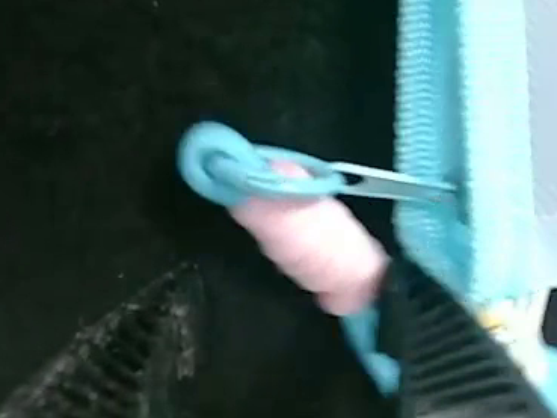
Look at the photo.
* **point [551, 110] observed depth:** 0.142 m.
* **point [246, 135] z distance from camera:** 0.126 m.
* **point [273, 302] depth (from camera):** 0.134 m.
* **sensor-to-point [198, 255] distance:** 0.126 m.
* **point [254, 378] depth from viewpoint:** 0.135 m.
